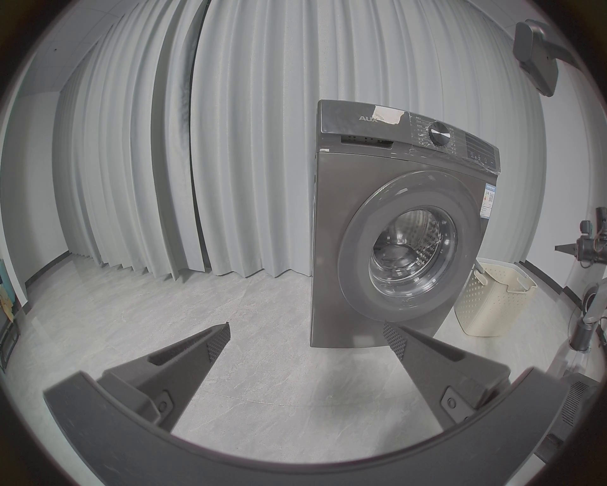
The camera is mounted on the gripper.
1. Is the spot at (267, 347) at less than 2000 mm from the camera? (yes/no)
Yes.
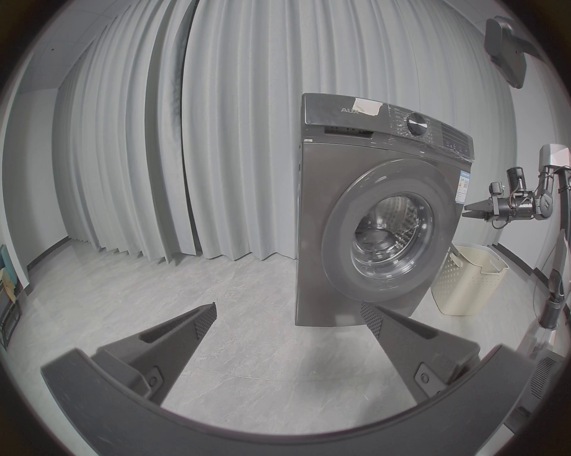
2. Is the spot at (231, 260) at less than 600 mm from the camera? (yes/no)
No.
